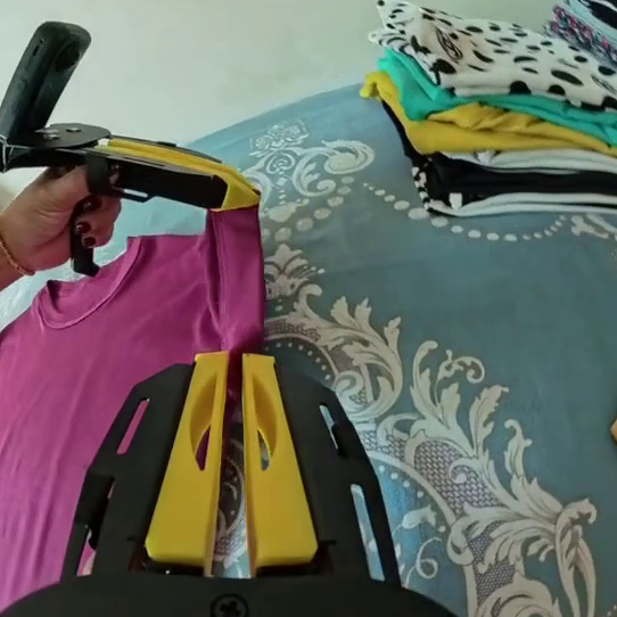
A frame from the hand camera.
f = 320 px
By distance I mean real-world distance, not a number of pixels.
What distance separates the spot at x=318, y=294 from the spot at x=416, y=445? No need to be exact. 13 centimetres.
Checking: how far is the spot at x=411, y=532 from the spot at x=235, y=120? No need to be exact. 75 centimetres.
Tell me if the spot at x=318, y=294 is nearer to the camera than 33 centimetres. Yes.
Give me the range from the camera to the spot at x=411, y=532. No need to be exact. 13 centimetres.
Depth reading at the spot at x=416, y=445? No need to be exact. 16 centimetres.
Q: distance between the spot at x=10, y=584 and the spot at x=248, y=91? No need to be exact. 85 centimetres.
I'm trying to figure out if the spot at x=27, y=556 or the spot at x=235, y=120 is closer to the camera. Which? The spot at x=27, y=556.
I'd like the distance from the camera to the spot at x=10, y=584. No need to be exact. 12 centimetres.
